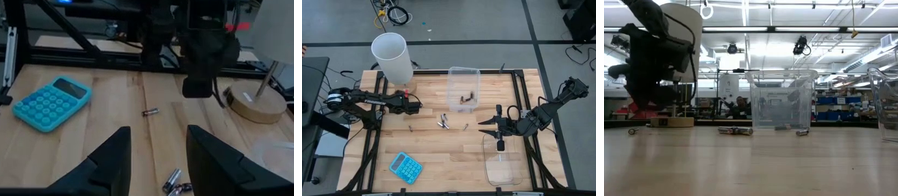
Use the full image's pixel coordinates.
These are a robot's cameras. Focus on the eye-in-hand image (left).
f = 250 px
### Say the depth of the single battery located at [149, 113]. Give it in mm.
The depth is 575 mm.

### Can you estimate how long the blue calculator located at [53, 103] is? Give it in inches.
6.3 in, roughly.

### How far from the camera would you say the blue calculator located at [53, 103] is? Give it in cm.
I'd say 53.8 cm.

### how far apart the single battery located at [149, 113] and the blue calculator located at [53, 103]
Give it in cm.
21.7 cm or so.

